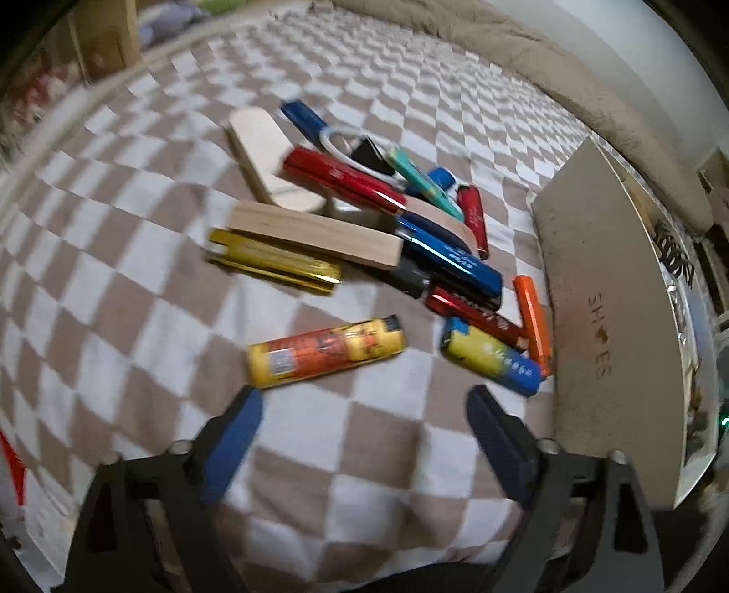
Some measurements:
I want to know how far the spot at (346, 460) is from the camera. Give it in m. 0.123
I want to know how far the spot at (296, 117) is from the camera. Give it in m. 0.200
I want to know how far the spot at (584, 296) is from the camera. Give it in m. 0.168
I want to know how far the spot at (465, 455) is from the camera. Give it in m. 0.137
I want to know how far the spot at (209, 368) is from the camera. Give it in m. 0.120
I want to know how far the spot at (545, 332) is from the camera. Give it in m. 0.180
